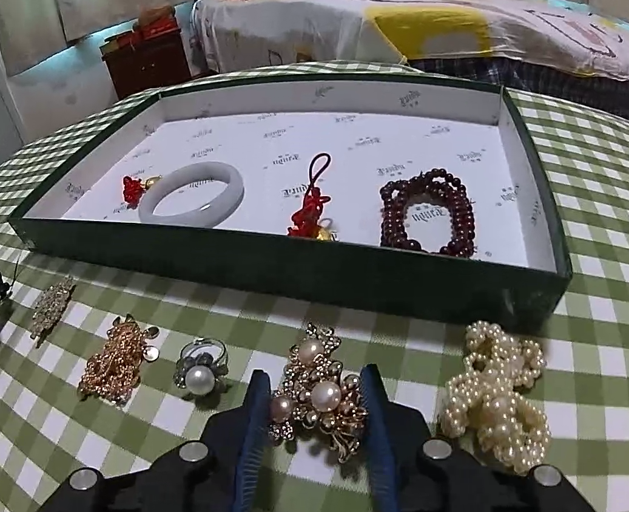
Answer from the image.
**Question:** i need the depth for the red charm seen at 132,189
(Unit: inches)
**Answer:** Around 9.4 inches.

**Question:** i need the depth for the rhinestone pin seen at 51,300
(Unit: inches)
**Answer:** Around 6.8 inches.

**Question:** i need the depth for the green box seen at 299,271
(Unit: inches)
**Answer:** Around 5.8 inches.

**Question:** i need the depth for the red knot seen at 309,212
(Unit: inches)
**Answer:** Around 6.9 inches.

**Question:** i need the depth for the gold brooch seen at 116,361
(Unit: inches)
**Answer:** Around 5.5 inches.

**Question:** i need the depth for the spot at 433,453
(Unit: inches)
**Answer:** Around 2.8 inches.

